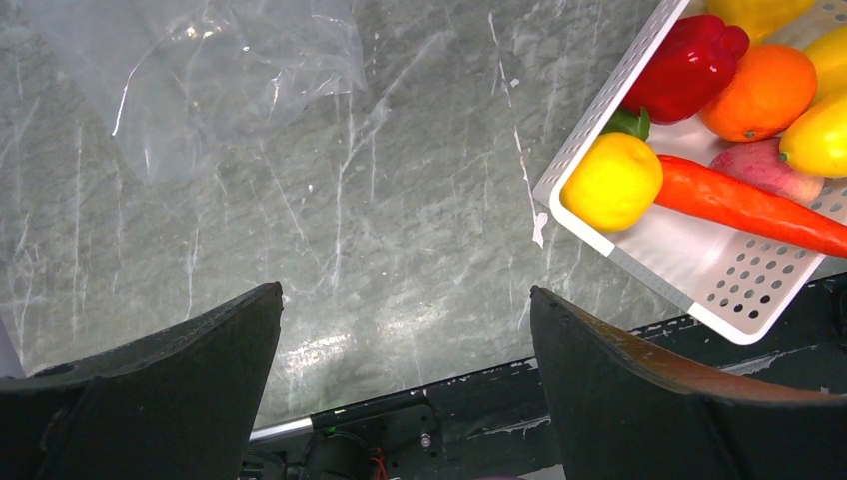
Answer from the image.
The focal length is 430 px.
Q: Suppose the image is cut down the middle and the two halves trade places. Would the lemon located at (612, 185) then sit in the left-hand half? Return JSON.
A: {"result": "yes"}
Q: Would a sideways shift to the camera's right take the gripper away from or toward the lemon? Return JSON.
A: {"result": "toward"}
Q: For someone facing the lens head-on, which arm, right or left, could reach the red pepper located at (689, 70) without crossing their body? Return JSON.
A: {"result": "left"}
